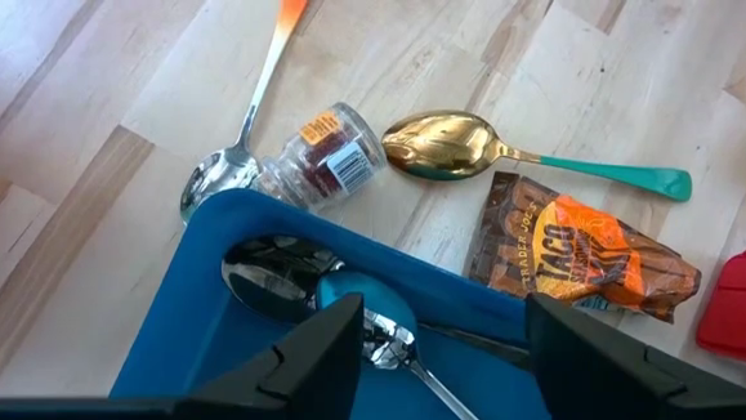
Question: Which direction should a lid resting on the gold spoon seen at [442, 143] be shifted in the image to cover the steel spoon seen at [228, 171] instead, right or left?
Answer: left

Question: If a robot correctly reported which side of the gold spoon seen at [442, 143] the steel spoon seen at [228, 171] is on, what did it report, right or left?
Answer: left

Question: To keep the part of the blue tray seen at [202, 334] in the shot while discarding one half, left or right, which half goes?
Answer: right

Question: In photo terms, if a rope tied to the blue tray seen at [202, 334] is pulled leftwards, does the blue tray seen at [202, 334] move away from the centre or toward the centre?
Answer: away from the centre

